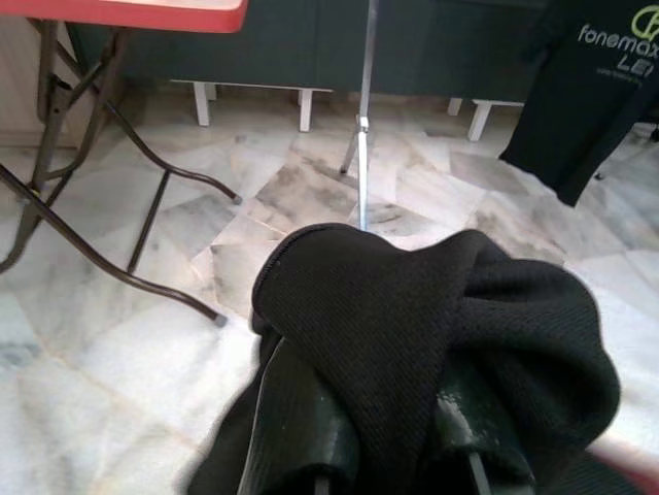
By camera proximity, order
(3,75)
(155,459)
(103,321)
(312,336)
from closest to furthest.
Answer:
(312,336), (155,459), (103,321), (3,75)

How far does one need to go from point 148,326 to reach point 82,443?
0.862ft

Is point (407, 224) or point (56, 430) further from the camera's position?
point (407, 224)

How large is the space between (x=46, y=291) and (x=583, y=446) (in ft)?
3.811

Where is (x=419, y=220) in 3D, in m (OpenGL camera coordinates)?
(0.275, 0.086, -1.337)

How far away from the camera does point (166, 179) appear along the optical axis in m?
1.129

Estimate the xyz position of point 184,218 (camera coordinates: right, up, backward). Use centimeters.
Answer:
(-43.7, 8.5, -122.4)

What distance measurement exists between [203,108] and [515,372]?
1.676m

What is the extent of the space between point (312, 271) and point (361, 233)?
0.075 feet

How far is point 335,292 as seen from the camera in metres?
0.068

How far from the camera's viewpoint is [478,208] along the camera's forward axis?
4.650 feet

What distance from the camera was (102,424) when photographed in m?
0.784

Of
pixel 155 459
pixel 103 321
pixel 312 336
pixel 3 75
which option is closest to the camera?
pixel 312 336

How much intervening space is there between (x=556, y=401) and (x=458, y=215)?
54.01 inches

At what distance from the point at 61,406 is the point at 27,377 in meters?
0.106

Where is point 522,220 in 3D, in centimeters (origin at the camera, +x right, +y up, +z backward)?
(63.3, 9.0, -139.4)

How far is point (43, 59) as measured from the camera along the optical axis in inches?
25.34

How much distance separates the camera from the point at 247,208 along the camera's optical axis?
129.1 centimetres

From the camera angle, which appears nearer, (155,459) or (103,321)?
(155,459)

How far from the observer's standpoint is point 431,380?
0.188 ft

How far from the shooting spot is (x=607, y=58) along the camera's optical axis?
109.3 cm

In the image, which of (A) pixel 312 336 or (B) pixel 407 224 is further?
(B) pixel 407 224

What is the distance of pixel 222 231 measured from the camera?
1203 millimetres
